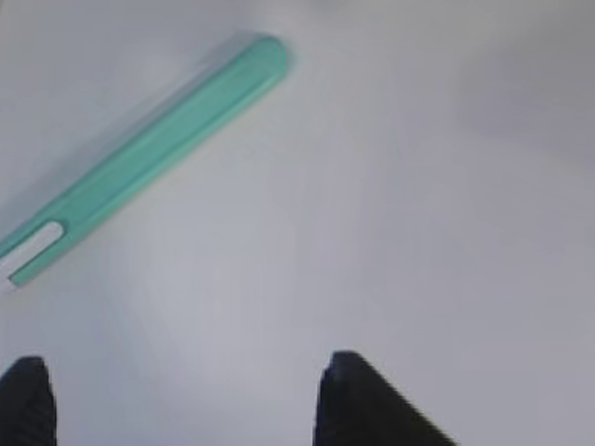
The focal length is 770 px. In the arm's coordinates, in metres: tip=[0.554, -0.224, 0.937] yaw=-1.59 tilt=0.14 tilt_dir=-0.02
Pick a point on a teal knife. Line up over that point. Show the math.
Teal knife: pixel (137, 157)
Spot straight below the gripper: (172, 169)
Gap right in the image ≈ -0.011 m
Gap up in the image ≈ 0.006 m
Image right, in the arm's axes = (cos(yaw), sin(yaw)) = (cos(-1.59), sin(-1.59)) = (-0.019, -1.000)
Image up, in the arm's axes = (-sin(yaw), cos(yaw)) = (1.000, -0.019)
Move = gap right · image right + gap up · image up = -0.011 · (-0.019, -1.000) + 0.006 · (1.000, -0.019) = (0.006, 0.011) m
Target = tip + move = (0.554, -0.224) + (0.006, 0.011) = (0.560, -0.213) m
Distance to move = √(0.006² + 0.011²) = 0.013 m
Lined up before the move (within 0.02 m)? 0.013 < 0.02, so yes
